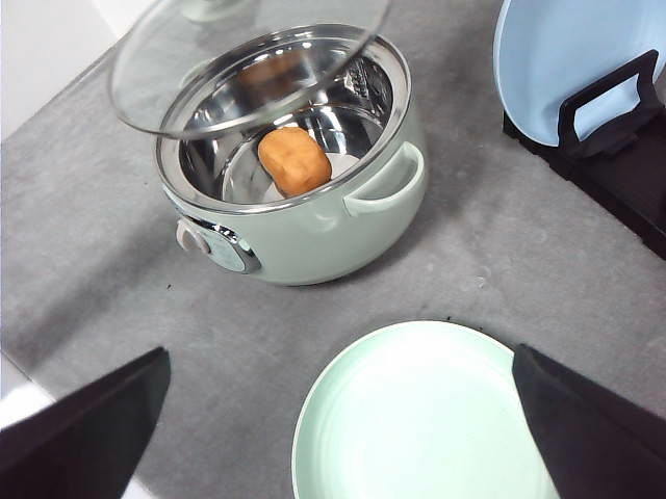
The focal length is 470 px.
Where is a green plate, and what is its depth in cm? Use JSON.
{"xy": [412, 415], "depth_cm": 37.3}
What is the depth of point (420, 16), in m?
0.675
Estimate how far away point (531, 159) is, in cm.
48.9
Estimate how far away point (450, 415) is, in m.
0.366
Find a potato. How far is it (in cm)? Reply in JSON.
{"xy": [292, 156], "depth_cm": 43.8}
